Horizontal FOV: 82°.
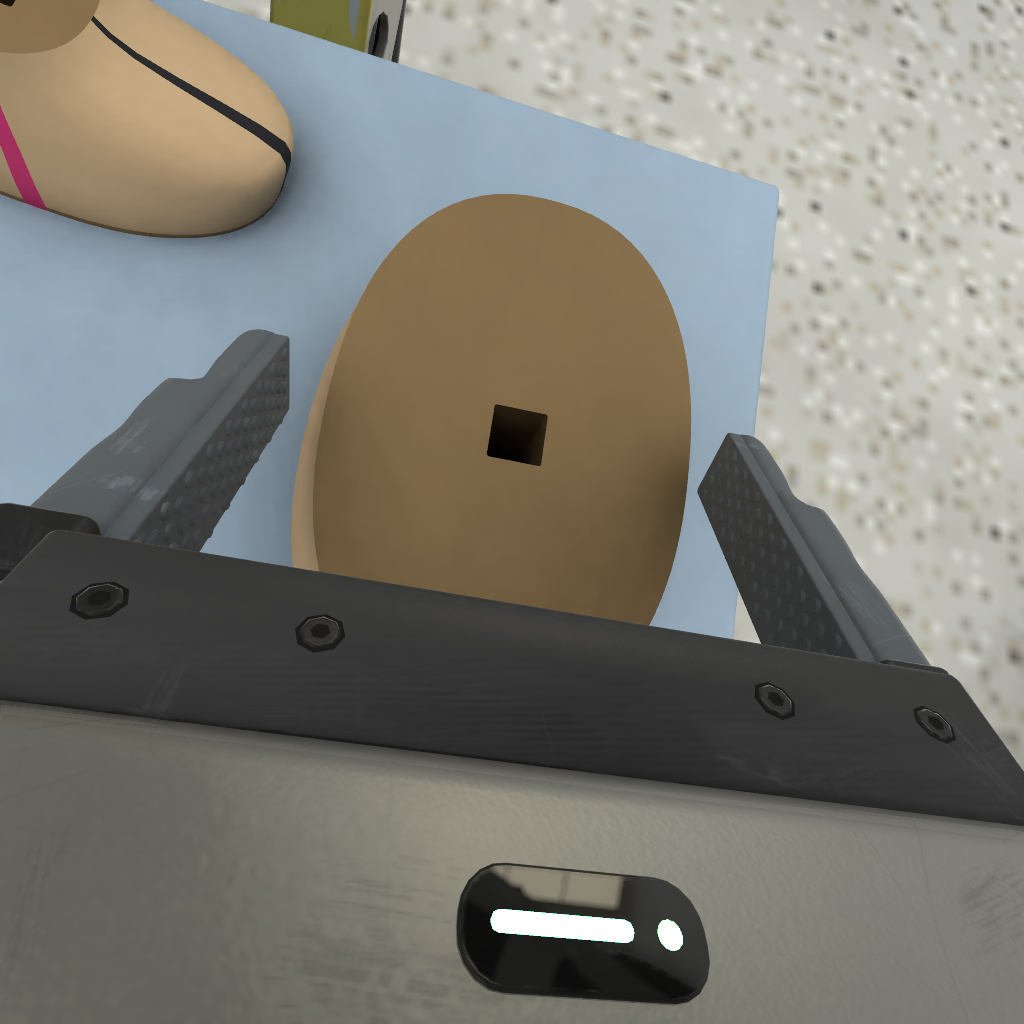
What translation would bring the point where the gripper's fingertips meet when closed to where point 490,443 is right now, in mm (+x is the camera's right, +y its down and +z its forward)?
(-7, 1, 40)

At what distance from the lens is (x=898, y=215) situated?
127.1 centimetres

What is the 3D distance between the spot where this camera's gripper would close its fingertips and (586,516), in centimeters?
3.3

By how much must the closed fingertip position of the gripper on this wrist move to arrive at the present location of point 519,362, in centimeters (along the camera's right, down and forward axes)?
(0.2, -1.8, 1.1)

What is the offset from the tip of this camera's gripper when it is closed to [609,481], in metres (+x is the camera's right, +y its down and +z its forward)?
(0.027, 0.015, 0.009)

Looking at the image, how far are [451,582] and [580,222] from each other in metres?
0.11

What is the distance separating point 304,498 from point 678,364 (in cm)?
11.3

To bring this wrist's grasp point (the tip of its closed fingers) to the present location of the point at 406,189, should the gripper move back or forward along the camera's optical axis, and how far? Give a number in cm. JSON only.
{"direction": "forward", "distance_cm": 11.6}

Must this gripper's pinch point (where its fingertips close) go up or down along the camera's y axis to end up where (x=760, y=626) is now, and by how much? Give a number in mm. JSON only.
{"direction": "down", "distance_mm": 48}

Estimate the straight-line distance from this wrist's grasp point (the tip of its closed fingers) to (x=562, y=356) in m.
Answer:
0.03

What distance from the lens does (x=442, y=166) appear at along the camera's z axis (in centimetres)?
27.2

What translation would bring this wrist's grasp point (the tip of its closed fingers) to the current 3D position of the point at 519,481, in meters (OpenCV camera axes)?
(0.002, 0.016, 0.004)

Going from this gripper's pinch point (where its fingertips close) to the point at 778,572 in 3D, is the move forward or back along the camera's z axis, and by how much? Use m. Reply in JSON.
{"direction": "back", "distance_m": 0.031}

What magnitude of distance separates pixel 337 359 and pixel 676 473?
9.7 cm

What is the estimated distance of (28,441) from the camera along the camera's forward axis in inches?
8.62

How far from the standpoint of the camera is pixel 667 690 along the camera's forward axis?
64 mm

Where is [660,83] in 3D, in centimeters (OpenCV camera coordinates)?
(31.2, -89.9, 122.5)

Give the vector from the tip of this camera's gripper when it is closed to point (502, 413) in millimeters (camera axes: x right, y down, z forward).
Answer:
(-3, -4, 13)

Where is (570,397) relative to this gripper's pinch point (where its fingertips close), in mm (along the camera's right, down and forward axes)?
(16, -8, 12)

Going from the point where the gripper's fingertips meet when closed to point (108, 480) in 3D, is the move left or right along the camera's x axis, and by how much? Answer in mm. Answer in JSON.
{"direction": "left", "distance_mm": 59}
